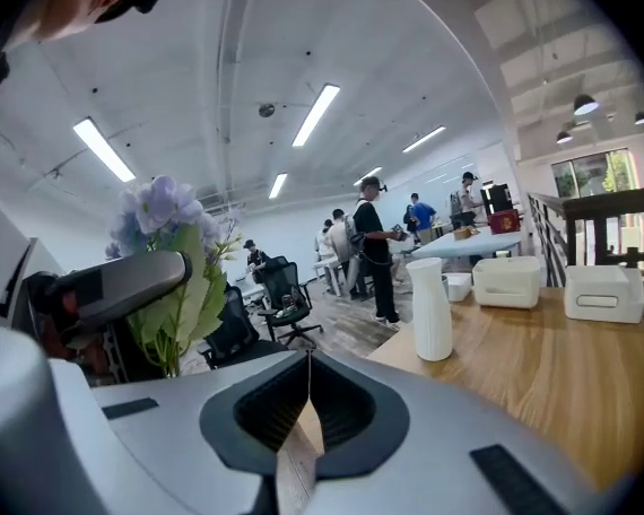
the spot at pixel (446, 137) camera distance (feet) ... 12.2
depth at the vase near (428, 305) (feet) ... 1.1
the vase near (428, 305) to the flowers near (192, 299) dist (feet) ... 1.4
